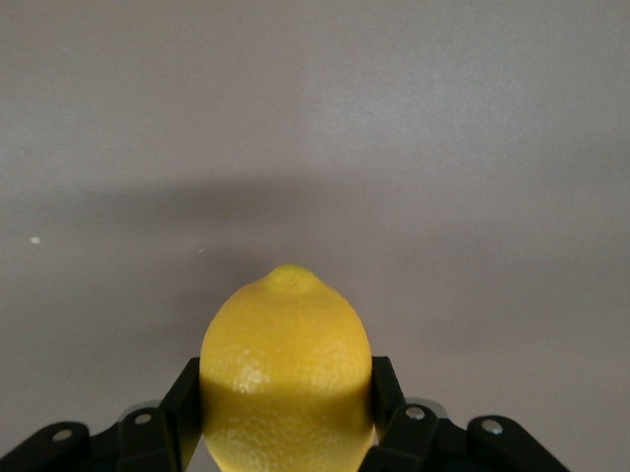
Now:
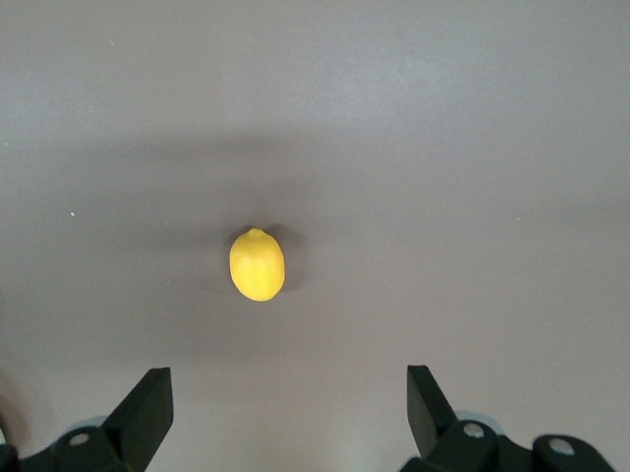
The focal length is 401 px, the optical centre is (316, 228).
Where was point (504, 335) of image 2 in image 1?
out of view
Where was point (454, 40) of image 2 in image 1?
out of view
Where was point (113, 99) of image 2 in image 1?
[98, 31]
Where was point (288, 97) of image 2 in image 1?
[421, 11]
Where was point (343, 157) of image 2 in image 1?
[523, 121]
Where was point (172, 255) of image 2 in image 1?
[204, 314]
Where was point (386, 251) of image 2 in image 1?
[595, 297]
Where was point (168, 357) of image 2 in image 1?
out of view
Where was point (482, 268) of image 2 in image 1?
out of view
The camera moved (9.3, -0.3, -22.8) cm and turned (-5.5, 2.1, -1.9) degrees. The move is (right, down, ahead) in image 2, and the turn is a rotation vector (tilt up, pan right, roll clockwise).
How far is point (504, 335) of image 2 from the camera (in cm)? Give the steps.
Same point in image 1: out of view, so can't triangulate
Depth: about 54.9 cm
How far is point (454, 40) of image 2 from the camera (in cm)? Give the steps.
Same point in image 1: out of view, so can't triangulate
Depth: about 44.3 cm
